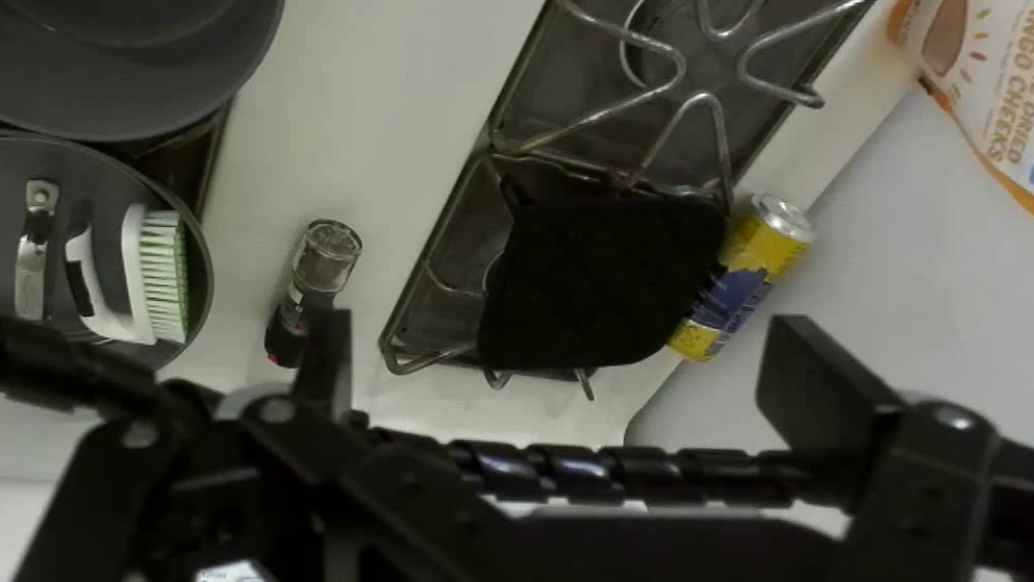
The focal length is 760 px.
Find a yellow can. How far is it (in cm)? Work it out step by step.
Location: (741, 277)
Edge pixels: (705, 360), (785, 202)
Size in the image = sqrt((785 - 705)**2 + (360 - 202)**2) = 177 px
Physical size ~ 14.6 cm
Distance = focal length * physical size / size in the image = 760 * 14.6 / 177 = 62.7 cm
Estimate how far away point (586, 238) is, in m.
0.565
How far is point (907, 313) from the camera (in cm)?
54.4
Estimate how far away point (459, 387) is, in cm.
70.3
